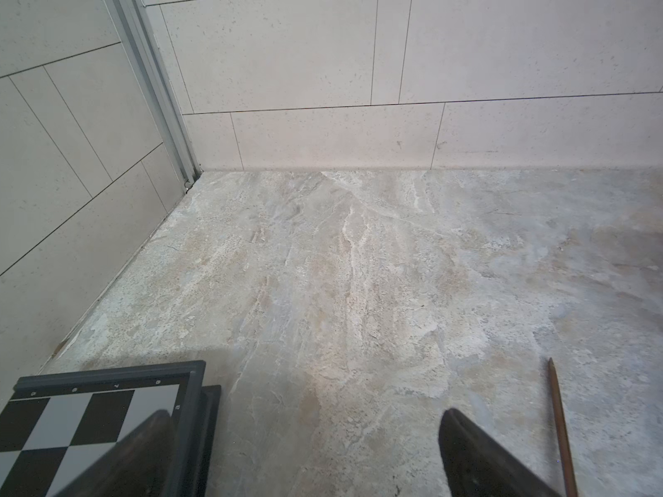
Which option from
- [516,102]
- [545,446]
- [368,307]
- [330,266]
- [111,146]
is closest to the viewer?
[545,446]

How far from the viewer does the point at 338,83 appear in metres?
0.369

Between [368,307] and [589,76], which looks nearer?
[368,307]

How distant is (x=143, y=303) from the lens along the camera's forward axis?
25.3 cm

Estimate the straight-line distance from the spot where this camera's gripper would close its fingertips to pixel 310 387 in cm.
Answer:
10.8

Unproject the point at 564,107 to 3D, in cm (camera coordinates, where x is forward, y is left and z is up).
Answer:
(36.3, -28.5, 16.2)

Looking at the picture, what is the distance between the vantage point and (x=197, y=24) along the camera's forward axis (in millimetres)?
344

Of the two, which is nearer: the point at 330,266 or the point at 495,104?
the point at 330,266

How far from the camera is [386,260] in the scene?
27.5cm

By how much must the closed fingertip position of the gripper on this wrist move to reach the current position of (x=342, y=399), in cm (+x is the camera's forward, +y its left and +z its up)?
(9.3, -1.3, -4.4)

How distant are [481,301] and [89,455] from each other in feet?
0.915

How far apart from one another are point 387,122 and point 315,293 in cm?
26.2

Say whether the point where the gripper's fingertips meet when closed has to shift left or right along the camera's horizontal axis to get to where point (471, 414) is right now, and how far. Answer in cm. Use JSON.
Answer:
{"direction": "right", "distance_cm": 9.4}

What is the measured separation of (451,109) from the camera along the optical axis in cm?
37.5

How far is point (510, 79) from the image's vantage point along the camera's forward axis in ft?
1.151

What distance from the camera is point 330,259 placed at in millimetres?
280

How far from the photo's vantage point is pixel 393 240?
0.294 meters

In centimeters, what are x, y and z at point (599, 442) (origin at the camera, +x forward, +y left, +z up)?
(16.9, -15.3, -10.4)

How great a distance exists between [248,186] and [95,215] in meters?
0.184

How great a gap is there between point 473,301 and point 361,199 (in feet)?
0.557

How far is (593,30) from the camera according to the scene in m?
0.319

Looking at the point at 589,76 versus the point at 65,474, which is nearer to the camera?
the point at 65,474

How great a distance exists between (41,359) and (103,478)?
1.009 feet

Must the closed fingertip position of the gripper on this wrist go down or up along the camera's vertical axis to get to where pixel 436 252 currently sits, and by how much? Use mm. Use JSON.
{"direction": "up", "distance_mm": 48}

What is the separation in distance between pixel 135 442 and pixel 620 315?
0.312 metres

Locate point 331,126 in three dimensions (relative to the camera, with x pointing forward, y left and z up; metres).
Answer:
(0.402, 0.001, 0.164)

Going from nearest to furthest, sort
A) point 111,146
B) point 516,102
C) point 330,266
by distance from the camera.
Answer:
point 330,266 → point 111,146 → point 516,102
